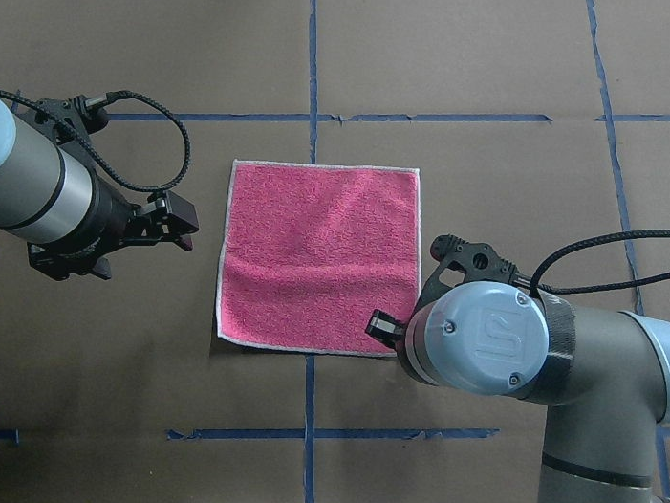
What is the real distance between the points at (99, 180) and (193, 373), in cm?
31.5
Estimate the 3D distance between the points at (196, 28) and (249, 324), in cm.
42.8
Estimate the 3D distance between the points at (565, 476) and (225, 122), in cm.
60.0
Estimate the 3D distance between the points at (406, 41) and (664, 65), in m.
0.361
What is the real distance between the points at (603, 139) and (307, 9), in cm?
44.7
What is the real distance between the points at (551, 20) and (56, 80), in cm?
69.8
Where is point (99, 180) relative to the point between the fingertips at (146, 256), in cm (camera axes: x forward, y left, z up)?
-14.2, 0.0, 7.6
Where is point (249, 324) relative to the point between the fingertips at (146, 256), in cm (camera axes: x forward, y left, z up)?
9.9, -9.6, -8.9
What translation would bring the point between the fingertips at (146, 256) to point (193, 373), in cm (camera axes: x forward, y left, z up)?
8.2, -3.2, -14.3
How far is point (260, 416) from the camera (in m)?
0.762
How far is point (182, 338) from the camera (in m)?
0.791
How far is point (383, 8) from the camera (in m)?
0.964
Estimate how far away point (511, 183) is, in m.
0.865
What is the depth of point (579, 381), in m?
0.468
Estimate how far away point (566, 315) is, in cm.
48.4
